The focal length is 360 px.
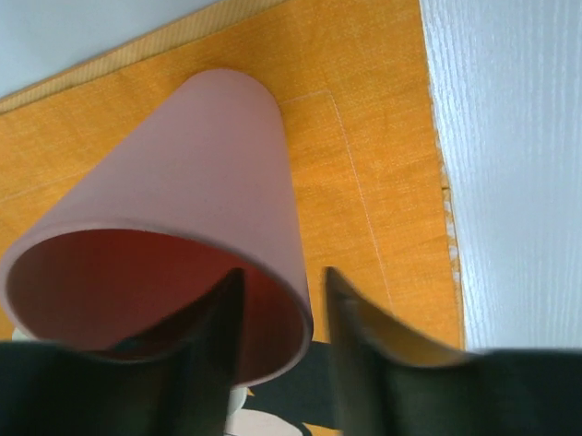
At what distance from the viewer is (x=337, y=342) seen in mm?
102

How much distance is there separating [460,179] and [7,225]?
0.995ft

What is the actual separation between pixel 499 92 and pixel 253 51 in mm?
127

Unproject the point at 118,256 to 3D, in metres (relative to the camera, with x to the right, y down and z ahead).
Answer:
(-0.065, 0.015, 0.135)

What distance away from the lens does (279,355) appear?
0.11m

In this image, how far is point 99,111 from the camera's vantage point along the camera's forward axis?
20.0cm

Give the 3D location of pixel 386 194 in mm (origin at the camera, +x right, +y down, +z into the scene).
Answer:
(58, -15, 220)

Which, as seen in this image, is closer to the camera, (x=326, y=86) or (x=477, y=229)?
(x=326, y=86)

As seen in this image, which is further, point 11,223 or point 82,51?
point 11,223

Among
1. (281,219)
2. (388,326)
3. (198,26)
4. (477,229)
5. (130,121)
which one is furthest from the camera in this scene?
(477,229)

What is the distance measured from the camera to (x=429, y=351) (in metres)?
0.07

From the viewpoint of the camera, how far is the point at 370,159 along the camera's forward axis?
20.9 cm

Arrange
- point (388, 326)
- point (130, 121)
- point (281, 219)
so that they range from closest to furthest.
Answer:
point (388, 326)
point (281, 219)
point (130, 121)

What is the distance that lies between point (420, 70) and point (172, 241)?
14.4 centimetres

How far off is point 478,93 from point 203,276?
6.41 inches

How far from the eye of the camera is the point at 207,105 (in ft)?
0.46

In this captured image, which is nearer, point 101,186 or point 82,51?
point 101,186

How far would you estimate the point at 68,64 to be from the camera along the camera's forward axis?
0.622 ft

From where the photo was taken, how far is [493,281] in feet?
0.84

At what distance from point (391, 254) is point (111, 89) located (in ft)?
0.65

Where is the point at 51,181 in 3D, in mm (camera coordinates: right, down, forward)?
(-152, -23, 228)

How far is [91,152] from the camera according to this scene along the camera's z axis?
21.5cm

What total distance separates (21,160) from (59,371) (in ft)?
0.80
